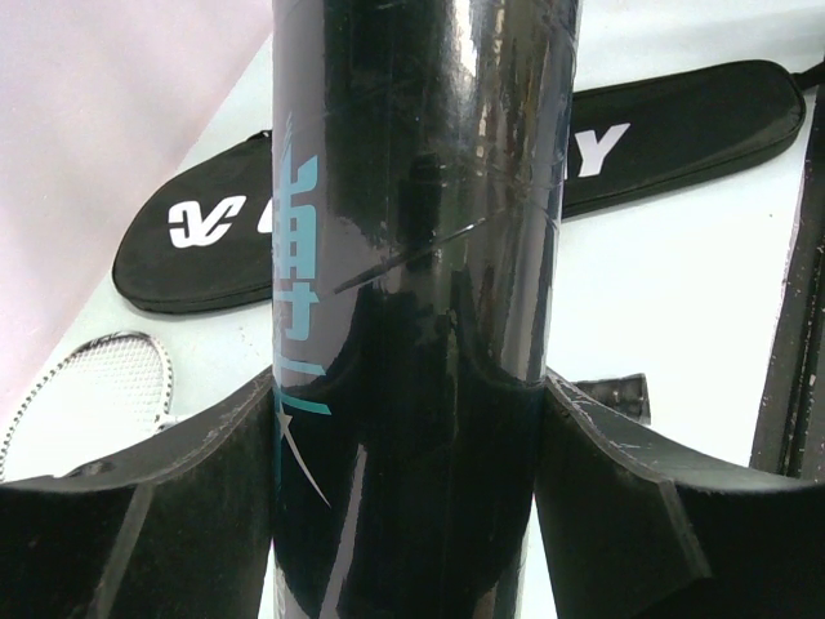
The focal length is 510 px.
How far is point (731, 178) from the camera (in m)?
0.371
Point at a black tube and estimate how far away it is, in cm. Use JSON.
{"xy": [422, 110], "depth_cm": 9.1}
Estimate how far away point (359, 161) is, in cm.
9.4
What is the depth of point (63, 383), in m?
0.561
